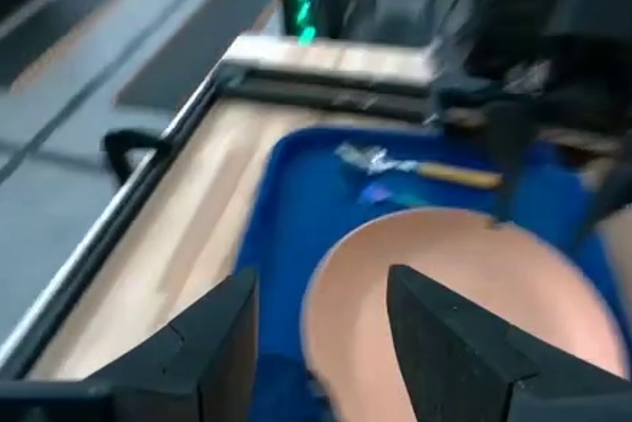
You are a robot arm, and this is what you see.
Find: distance between gripper tips and the fork @ (377, 193).
Answer:
43.3 cm.
